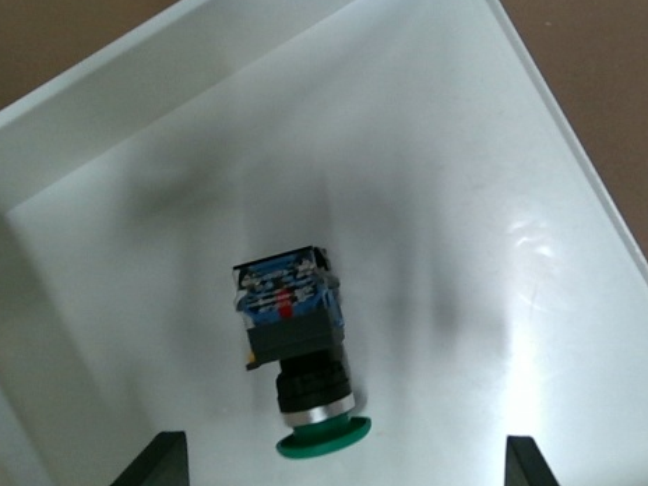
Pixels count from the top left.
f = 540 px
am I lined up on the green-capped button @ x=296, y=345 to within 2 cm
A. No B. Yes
A. No
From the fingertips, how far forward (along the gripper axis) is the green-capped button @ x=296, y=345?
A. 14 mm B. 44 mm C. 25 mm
B. 44 mm
